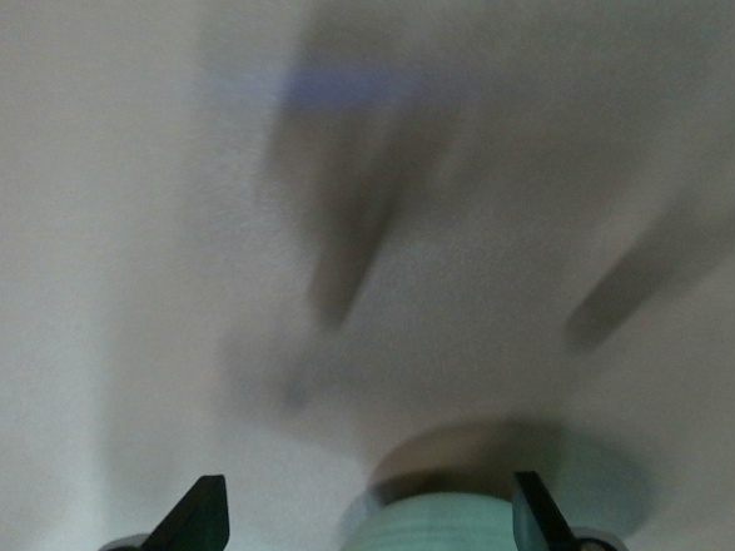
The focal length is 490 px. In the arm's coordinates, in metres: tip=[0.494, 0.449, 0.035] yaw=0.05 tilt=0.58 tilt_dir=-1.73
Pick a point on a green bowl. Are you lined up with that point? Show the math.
Green bowl: pixel (443, 545)
Going straight down, the gripper lands at: (388, 389)
Error right in the picture: about 0.026 m
Error up in the picture: about -0.040 m
Picture right, in the arm's axes = (cos(yaw), sin(yaw)) = (cos(0.05), sin(0.05)) = (0.999, 0.050)
Picture up, in the arm's axes = (-sin(yaw), cos(yaw)) = (-0.050, 0.999)
Move = error right * picture right + error up * picture up = 0.026 * (0.999, 0.050) + (-0.040) * (-0.050, 0.999) = (0.028, -0.039) m
Target = tip + move = (0.494, 0.449) + (0.028, -0.039) = (0.522, 0.410) m
Length of the move = sqrt(0.028^2 + (-0.039)^2) = 0.048 m
Lined up (within 0.02 m)? 0.048 >= 0.02, so no
